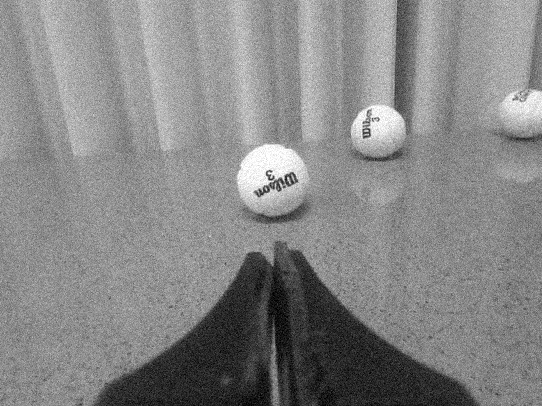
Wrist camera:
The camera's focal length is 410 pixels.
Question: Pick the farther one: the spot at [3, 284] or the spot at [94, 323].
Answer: The spot at [3, 284]

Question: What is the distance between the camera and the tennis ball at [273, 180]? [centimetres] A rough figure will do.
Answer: Around 36 centimetres

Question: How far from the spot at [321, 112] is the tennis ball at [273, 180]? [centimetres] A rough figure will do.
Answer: Around 32 centimetres

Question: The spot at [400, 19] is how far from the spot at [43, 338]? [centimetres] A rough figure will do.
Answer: Around 61 centimetres

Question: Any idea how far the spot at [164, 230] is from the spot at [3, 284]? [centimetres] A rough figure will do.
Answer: Around 13 centimetres

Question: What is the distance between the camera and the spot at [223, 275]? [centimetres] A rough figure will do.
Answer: Around 31 centimetres

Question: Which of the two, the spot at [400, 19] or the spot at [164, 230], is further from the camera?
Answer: The spot at [400, 19]

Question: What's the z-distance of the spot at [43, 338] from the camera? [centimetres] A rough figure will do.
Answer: Around 26 centimetres

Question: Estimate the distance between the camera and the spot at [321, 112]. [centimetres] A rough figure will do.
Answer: Around 65 centimetres

